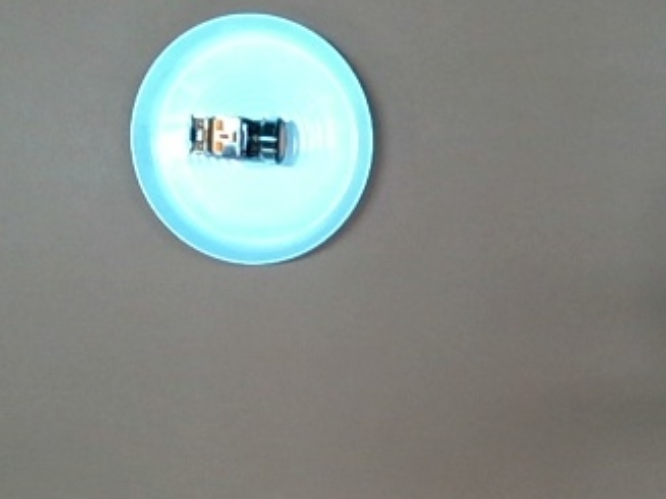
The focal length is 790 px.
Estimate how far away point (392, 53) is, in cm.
59.4
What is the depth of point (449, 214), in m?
0.613
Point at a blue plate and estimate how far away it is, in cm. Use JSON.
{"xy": [253, 212], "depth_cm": 61.2}
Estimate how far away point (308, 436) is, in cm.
64.9
